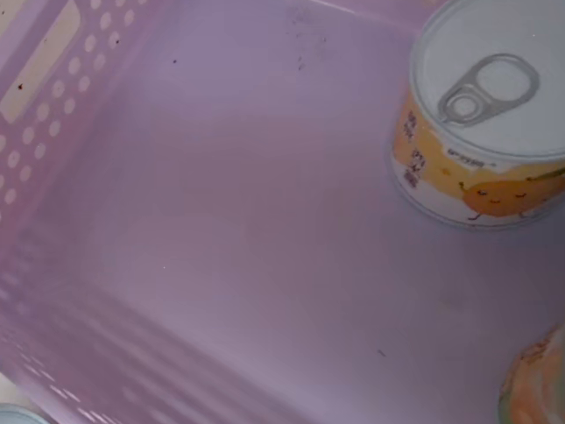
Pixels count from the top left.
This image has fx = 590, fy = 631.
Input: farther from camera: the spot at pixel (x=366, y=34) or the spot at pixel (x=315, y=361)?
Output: The spot at pixel (x=366, y=34).
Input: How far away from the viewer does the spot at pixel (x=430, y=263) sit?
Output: 31.2 centimetres.
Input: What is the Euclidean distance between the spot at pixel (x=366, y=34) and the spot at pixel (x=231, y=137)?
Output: 8.5 centimetres.
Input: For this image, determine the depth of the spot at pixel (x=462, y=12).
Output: 28.9 centimetres.
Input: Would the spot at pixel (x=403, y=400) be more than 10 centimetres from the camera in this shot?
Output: Yes.
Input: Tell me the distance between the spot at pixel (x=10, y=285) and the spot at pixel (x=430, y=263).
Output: 21.1 centimetres.
